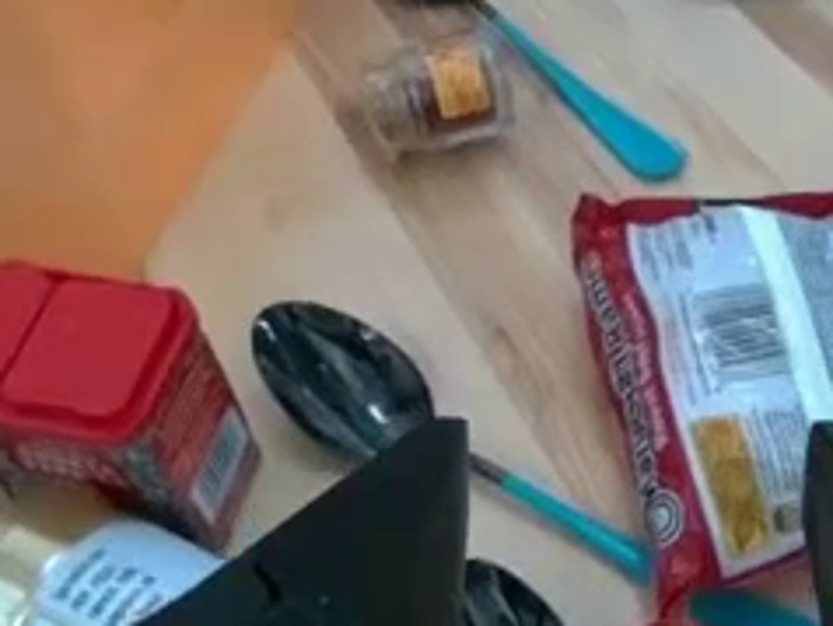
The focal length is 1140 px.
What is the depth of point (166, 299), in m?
0.299
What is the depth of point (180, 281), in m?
0.409
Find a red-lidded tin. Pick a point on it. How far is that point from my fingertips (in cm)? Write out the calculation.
Where the fingertips would meet: at (641, 466), depth ≈ 10.9 cm
Red-lidded tin: at (78, 386), depth ≈ 28.4 cm
Forward = object depth − fingertip depth = 28.4 − 10.9 = 17.5 cm
Right of the fingertips ≈ -12.3 cm
Down from the fingertips ≈ 1.0 cm
Straight-line distance = √(forward² + right² + down²) = √(17.5² + (-12.3)² + 1.0²) = 21.4 cm
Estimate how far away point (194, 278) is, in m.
0.410
